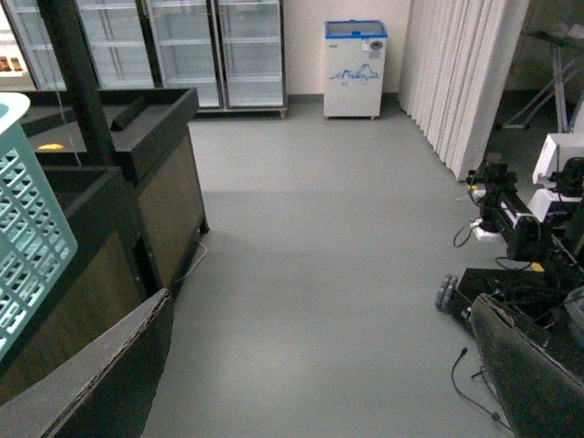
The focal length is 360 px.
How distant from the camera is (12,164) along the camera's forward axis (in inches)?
12.35

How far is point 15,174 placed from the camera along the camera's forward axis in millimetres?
329

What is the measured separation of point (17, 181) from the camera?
32.3cm

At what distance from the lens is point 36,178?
0.341 metres

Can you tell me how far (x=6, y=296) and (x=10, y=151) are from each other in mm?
129

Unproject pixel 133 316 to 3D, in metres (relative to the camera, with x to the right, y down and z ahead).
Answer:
(-0.037, 0.022, 0.085)

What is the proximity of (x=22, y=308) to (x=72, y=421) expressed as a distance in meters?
0.351

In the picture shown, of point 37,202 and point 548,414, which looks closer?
point 548,414

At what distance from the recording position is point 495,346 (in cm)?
8.9

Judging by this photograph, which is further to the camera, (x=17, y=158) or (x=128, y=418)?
(x=17, y=158)

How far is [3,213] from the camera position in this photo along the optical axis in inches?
12.19

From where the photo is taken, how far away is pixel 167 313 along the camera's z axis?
0.309 feet

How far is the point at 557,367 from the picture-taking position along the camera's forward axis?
0.071 meters

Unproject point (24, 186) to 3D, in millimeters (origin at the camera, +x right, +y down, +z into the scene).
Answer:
(-254, -35, 341)

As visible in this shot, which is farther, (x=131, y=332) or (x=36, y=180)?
(x=36, y=180)

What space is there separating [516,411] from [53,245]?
16.18 inches

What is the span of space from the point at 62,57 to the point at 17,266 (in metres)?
0.611

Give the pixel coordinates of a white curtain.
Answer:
(456,82)

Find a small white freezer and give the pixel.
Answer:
(356, 68)
